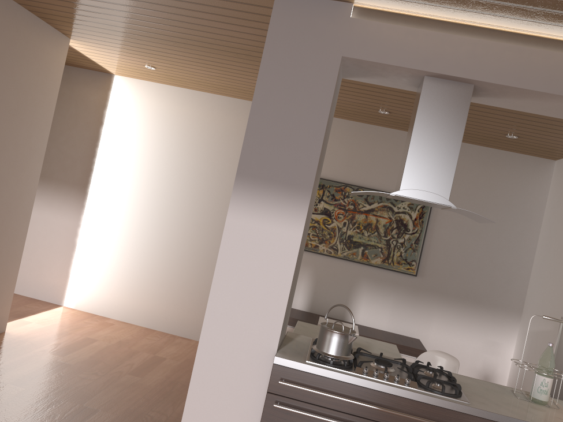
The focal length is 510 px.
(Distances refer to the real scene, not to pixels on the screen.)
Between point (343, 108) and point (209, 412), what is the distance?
10.7ft

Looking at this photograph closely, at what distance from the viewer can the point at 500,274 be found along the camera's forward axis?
5.26 m

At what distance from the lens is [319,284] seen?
548cm

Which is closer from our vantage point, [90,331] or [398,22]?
[398,22]

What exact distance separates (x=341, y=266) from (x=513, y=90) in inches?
126

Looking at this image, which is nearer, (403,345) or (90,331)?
(403,345)

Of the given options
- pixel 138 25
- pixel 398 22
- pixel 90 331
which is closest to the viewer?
pixel 398 22

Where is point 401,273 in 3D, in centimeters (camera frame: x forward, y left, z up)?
(539, -125, -66)

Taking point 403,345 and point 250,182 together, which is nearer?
point 250,182

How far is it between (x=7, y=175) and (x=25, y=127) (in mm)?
421

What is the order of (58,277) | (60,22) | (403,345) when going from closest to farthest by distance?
(60,22), (403,345), (58,277)

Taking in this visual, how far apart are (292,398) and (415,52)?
1804 mm

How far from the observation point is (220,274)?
2.62 meters

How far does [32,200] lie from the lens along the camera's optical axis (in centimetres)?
458

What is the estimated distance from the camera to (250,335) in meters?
2.59

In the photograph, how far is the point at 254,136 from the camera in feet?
8.58

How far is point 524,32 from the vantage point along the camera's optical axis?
2.47 m

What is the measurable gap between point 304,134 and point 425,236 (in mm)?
3153

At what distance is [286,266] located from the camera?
8.47ft

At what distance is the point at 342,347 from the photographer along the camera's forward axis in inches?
100

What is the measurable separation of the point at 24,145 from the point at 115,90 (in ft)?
5.72

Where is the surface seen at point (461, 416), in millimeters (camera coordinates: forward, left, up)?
(2389, -834, -955)

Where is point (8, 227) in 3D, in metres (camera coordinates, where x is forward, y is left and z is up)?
(4.32, 2.31, -0.14)
